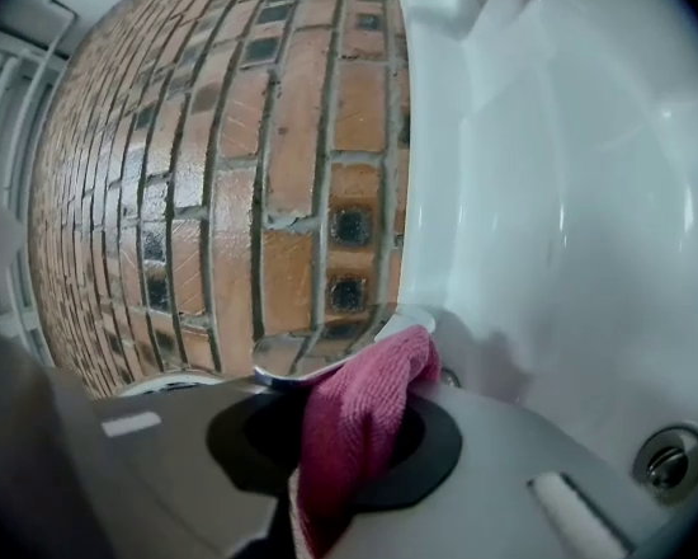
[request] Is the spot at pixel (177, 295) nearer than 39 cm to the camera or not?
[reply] Yep.
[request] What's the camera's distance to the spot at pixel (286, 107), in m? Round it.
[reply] 0.14 m.
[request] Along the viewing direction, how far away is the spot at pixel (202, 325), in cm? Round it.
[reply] 19 cm.
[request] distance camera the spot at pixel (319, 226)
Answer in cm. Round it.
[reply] 17 cm.
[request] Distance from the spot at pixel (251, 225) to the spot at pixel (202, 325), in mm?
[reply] 137 mm.
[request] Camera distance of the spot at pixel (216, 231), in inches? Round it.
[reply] 7 in.
